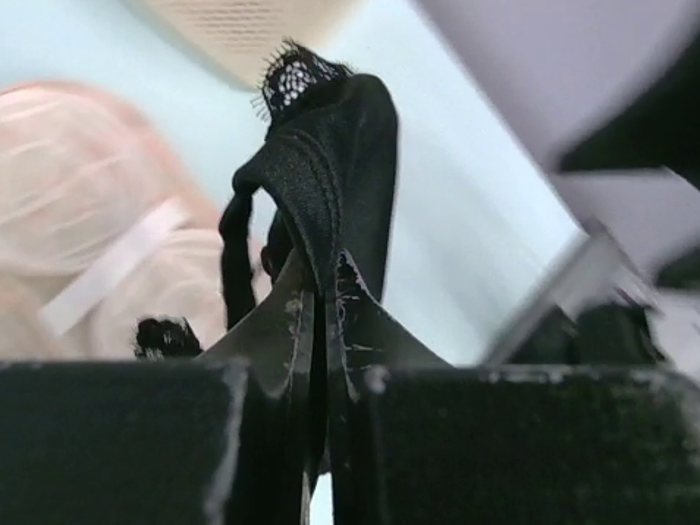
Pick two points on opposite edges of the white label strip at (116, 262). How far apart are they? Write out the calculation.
Real size ~ 13.6 cm
Endpoints: (47, 326), (181, 205)
Size in the image = sqrt((181 - 47)**2 + (326 - 205)**2) = 181 px
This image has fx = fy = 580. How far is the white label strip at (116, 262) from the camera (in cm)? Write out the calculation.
Distance = focal length * real size / size in the image = 580 * 13.6 / 181 = 43.6 cm
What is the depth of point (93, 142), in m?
0.470
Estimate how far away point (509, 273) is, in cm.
68.8
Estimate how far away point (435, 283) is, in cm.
61.7
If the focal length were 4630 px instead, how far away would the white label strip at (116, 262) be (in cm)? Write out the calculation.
Distance = focal length * real size / size in the image = 4630 * 13.6 / 181 = 347.9 cm
